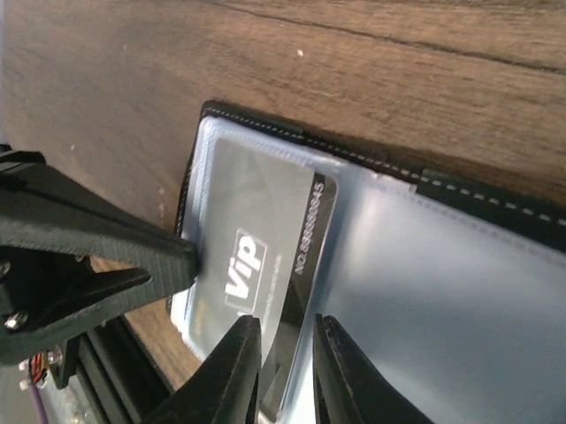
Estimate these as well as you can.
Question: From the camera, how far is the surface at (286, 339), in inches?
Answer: 4.3 in

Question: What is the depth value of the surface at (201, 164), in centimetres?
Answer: 13.1 cm

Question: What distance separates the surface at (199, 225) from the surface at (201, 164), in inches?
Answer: 0.9 in

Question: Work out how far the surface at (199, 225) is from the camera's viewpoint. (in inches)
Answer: 5.2 in

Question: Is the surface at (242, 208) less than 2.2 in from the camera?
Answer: no

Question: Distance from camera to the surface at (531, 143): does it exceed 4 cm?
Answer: yes

